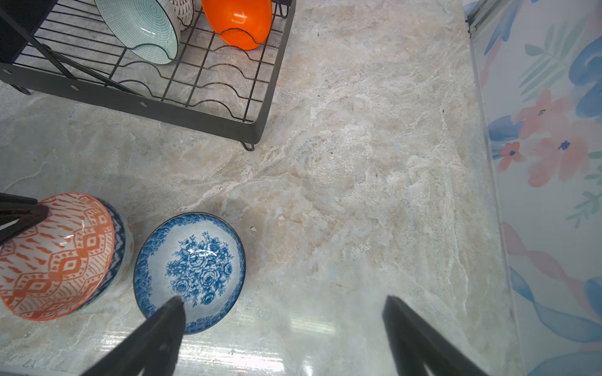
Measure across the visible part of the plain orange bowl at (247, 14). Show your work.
True size ≈ 10.3 cm
Opposite edges: (210, 25), (271, 25)
Apparent size = 271 − 210 = 61 px
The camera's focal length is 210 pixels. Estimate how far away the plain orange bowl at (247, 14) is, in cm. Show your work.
Depth = focal length × true size / apparent size = 210 × 10.3 / 61 = 35.5 cm
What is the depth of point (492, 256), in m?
0.308
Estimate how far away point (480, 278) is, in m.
0.299
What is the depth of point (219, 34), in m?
0.361
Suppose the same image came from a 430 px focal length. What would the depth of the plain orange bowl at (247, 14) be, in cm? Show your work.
Depth = focal length × true size / apparent size = 430 × 10.3 / 61 = 72.6 cm
